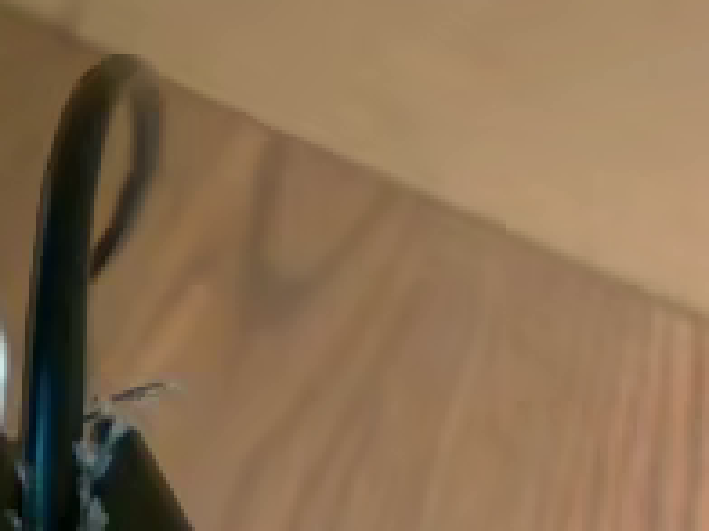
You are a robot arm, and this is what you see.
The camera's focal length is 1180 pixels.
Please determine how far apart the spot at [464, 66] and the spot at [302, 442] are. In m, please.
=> 0.186 m
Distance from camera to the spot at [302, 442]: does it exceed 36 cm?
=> yep
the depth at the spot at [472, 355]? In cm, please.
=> 61.1 cm
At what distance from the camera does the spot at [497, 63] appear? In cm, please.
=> 52.3 cm
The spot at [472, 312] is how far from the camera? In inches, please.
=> 24.4 in
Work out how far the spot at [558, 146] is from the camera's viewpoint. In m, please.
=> 0.562 m
